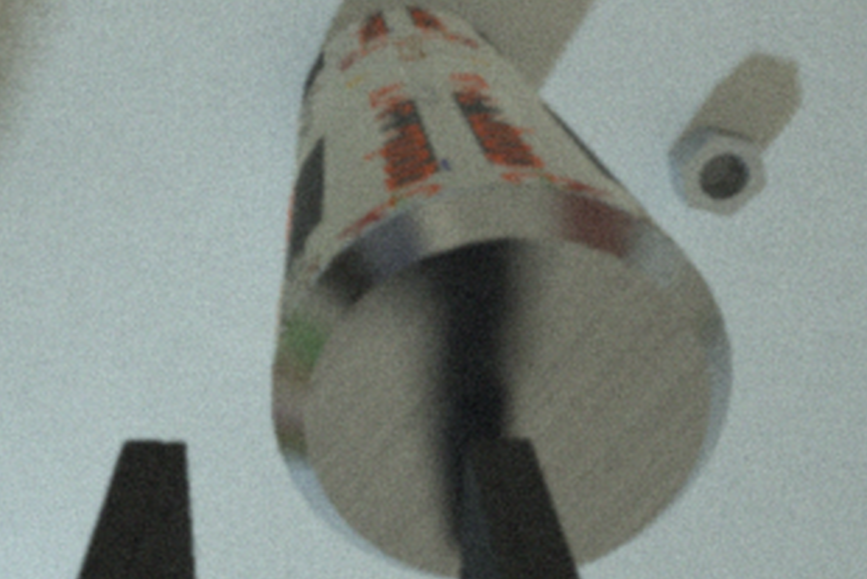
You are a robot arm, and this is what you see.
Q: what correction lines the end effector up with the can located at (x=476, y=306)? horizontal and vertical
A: right 1.6 centimeters and up 2.5 centimeters
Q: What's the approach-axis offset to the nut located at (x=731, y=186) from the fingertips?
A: 13.3 centimeters
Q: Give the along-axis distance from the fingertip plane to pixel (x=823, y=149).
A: 13.8 centimeters
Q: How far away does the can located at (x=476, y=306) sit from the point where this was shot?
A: 9.6 centimeters
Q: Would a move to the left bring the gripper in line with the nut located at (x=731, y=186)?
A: no
